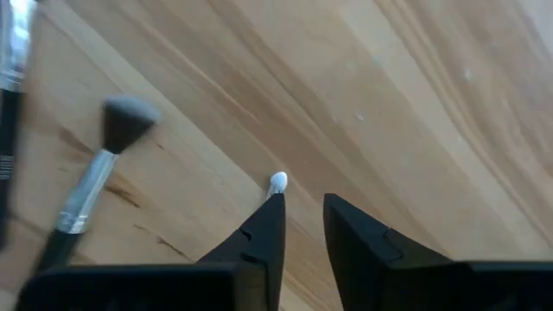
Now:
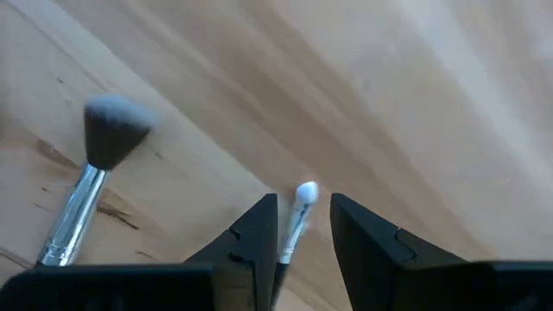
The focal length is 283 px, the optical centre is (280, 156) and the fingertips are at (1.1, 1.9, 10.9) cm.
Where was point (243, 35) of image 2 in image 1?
[232, 52]
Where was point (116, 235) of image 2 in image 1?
[120, 211]
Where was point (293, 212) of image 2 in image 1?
[267, 196]
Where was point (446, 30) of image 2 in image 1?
[393, 54]
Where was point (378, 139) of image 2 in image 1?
[338, 139]
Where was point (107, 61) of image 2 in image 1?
[124, 69]
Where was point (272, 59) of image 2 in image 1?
[255, 71]
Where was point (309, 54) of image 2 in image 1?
[284, 69]
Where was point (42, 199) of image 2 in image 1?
[61, 178]
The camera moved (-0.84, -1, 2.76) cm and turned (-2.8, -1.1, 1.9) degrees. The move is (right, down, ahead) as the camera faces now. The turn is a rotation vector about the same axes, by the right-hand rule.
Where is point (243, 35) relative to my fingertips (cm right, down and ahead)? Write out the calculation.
Same point in image 1: (232, 52)
Lens distortion: small
Corrected for the turn = (232, 52) rotated by (2.8, 1.1, -1.9) degrees = (233, 38)
Disparity in x = 233 - 243 = -10 px
Pixels from centre = 233 - 280 = -47 px
Depth = (focal length × move right - pixels from centre × move ahead) / disparity = (283 × (-0.84) - (-47) × 2.76) / (-10) = (-237.72 - (-129.72)) / (-10) = -108 / (-10) = 10.8 cm
Right of the camera = (x - centre x) × depth / focal length = (243 - 280) × 10.8 / 283 = -1.4 cm
Down from the camera = (y - centre y) × depth / focal length = (35 - 156) × 10.8 / 283 = -4.6 cm
Offset = (right, down, depth) - fingertips = (-1.4, -4.6, 10.8) - (1.1, 1.9, 10.9) = (-2.5, -6.5, -0.1) cm
Would closing now pinch that exact spot? no
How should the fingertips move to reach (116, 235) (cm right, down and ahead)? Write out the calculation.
Same point in image 1: (120, 211)
Lens distortion: small
Corrected for the turn = (120, 211) rotated by (2.8, 1.1, -1.9) degrees = (130, 201)
Disparity in y = 201 - 235 = -34 px
Pixels from centre = 201 - 156 = 45 px
Depth = (focal length × move down - pixels from centre × move ahead) / disparity = (283 × (-1) - 45 × 2.76) / (-34) = (-283 - 124.2) / (-34) = -407.2 / (-34) = 12.0 cm
Right of the camera ≈ -7.1 cm
Down from the camera ≈ 3.4 cm
Offset = (right, down, depth) - fingertips = (-7.1, 3.4, 12.0) - (1.1, 1.9, 10.9) = (-8.2, 1.5, 1.1) cm
Would closing now pinch that exact spot? no
